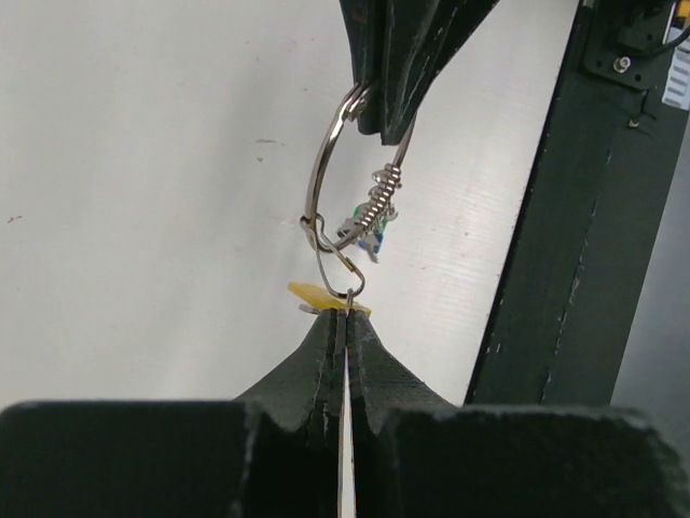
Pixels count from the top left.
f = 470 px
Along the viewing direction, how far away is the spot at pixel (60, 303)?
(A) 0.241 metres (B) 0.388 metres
(B) 0.388 metres
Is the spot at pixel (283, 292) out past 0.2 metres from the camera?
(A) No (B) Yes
(B) Yes
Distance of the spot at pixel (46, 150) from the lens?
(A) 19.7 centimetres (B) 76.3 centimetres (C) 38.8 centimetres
(C) 38.8 centimetres
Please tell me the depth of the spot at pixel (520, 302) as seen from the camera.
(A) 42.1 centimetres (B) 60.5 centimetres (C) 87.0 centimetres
(A) 42.1 centimetres
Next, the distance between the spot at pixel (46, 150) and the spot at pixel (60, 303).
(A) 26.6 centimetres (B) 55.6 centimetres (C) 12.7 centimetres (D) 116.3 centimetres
(C) 12.7 centimetres
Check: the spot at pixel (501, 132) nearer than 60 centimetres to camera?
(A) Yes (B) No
(A) Yes
